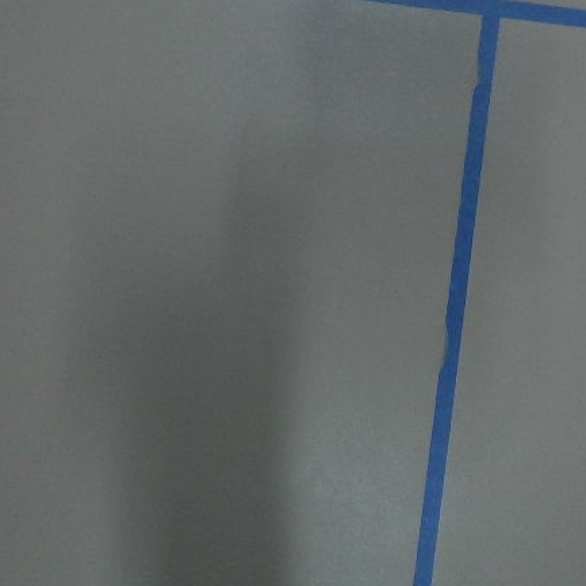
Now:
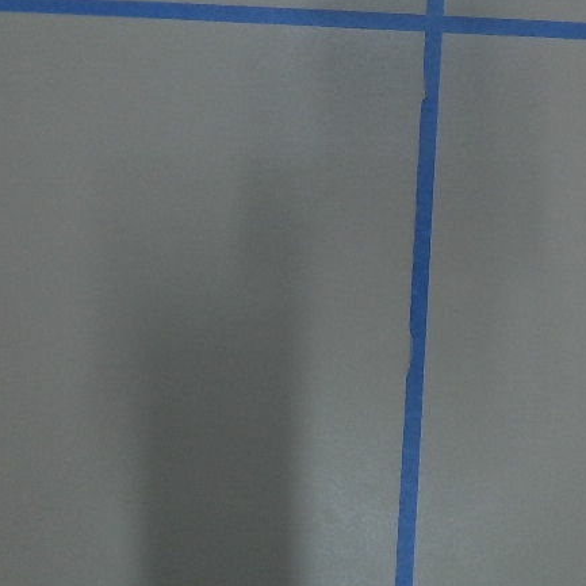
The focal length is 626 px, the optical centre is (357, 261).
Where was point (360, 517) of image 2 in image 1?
[383, 513]
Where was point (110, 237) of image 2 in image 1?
[138, 210]
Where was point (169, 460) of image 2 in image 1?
[189, 445]
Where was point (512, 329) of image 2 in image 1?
[550, 331]
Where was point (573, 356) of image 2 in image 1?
out of view
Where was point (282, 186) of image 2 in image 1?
[322, 167]
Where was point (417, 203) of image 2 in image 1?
[462, 195]
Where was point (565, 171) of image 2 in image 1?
out of view
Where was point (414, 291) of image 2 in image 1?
[453, 286]
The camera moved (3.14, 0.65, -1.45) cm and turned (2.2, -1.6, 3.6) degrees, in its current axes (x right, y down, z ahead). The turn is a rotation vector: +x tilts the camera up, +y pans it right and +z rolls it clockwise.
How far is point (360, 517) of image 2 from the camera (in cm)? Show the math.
In image 1: (383, 513)
Lens distortion: small
Without the rotation = (383, 513) rotated by (-2.2, 1.6, -3.6) degrees = (418, 539)
Parallax in x = 418 - 360 = 58 px
Pixels from centre = 418 - 357 = 61 px
Depth = (focal length * move right - pixels from centre * move ahead) / parallax = (626 * 3.14 - 61 * (-1.45)) / 58 = (1965.64 - (-88.45)) / 58 = 2054.09 / 58 = 35.4 cm
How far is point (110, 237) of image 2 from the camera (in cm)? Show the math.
In image 1: (138, 210)
Lens distortion: small
Without the rotation = (138, 210) rotated by (-2.2, 1.6, -3.6) degrees = (156, 248)
Parallax in x = 156 - 110 = 46 px
Pixels from centre = 156 - 357 = -201 px
Depth = (focal length * move right - pixels from centre * move ahead) / parallax = (626 * 3.14 - (-201) * (-1.45)) / 46 = (1965.64 - 291.45) / 46 = 1674.19 / 46 = 36.4 cm
